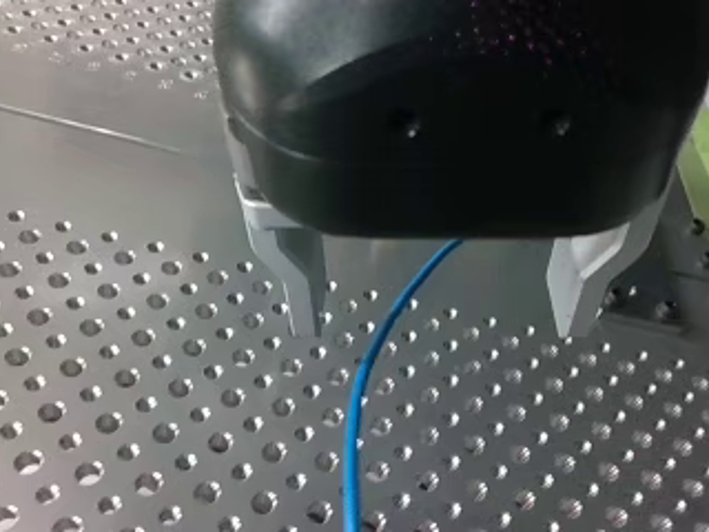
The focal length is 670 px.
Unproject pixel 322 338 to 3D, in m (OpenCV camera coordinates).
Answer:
(-0.014, 0.032, 0.295)

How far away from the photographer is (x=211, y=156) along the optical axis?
1.186ft

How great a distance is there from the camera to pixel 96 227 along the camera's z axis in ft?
1.02

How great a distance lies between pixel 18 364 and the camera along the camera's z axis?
0.859 feet

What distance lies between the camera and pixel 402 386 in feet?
0.94

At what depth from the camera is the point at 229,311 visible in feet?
0.97

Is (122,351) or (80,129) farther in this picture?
(80,129)

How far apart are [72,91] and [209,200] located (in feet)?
0.34

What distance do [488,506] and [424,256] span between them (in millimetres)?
133

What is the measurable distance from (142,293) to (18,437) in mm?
76

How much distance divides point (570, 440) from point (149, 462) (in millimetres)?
172

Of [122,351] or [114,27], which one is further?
[114,27]

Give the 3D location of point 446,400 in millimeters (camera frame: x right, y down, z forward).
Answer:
(40, 58, 286)

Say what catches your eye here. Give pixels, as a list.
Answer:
- blue cable (353, 442)

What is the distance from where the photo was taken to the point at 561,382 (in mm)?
307

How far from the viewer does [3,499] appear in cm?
22.4

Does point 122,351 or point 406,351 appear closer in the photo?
point 122,351

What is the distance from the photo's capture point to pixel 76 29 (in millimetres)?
411
